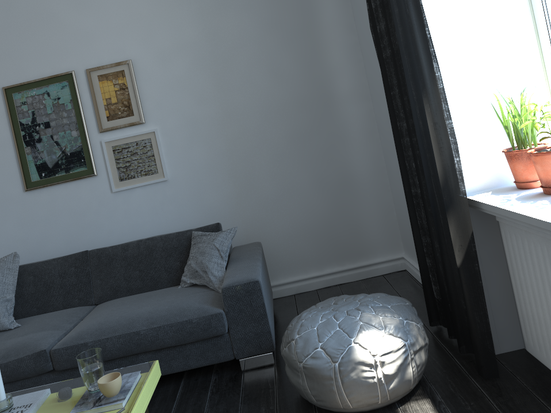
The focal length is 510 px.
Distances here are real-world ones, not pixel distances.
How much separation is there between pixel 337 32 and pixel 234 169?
4.34ft

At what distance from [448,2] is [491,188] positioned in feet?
2.94

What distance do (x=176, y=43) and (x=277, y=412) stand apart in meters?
2.66

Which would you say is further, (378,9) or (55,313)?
(55,313)

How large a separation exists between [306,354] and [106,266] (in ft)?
6.04

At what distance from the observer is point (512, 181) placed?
94.1 inches

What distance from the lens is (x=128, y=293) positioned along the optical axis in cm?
355

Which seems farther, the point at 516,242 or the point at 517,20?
the point at 517,20

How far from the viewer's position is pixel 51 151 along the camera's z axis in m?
3.85

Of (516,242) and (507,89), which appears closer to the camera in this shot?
(516,242)

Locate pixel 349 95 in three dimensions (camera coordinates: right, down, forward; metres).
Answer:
(0.57, -0.86, 3.84)

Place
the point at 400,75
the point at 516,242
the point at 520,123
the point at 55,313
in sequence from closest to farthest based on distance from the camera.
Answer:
the point at 516,242, the point at 520,123, the point at 400,75, the point at 55,313

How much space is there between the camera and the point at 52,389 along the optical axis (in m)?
11.0

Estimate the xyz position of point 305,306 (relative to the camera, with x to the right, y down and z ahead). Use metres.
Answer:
(0.21, 0.70, 3.70)

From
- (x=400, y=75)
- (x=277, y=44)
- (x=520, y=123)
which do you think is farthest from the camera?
(x=277, y=44)

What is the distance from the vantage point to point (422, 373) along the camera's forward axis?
2.34 meters

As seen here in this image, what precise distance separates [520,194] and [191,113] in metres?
2.46

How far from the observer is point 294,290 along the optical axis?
158 inches

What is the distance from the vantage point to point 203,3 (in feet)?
12.2

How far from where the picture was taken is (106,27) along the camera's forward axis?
3731mm

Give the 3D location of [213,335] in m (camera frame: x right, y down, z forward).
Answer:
(-0.33, 0.68, 2.84)

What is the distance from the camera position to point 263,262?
345 cm

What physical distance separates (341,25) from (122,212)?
2219mm
